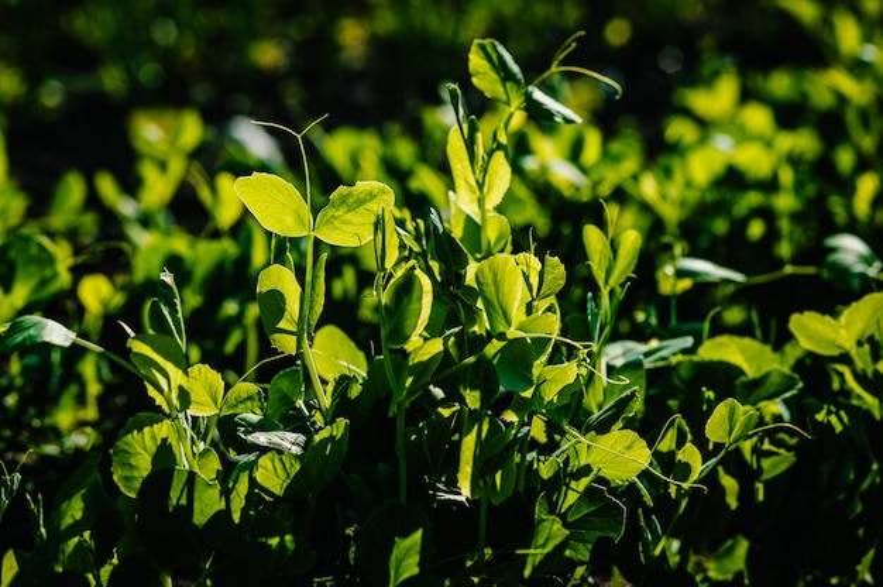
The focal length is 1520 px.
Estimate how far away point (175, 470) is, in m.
0.701
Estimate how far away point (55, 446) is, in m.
0.963
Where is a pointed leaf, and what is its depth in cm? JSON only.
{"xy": [463, 171], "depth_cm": 77.6}
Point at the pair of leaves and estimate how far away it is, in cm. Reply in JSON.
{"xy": [299, 218], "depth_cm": 72.6}
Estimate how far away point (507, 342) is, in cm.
73.1
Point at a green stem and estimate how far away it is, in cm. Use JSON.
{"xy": [109, 356], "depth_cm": 70.3}
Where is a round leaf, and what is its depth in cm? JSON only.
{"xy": [353, 213], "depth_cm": 72.9}
